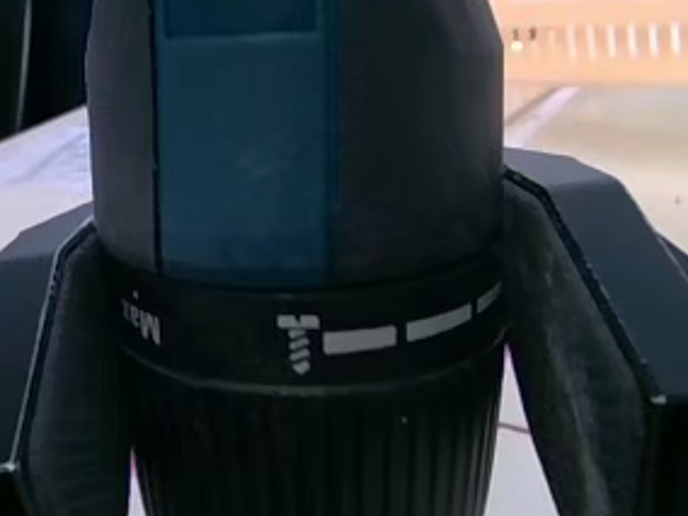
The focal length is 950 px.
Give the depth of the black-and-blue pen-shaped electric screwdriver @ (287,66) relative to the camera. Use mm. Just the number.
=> 71
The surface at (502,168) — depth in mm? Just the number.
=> 85
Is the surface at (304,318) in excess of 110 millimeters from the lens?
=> no
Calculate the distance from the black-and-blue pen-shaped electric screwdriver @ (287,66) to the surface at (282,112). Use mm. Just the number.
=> 4
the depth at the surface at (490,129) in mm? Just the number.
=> 81
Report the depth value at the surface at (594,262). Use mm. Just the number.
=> 72
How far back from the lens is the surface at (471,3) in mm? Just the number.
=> 75
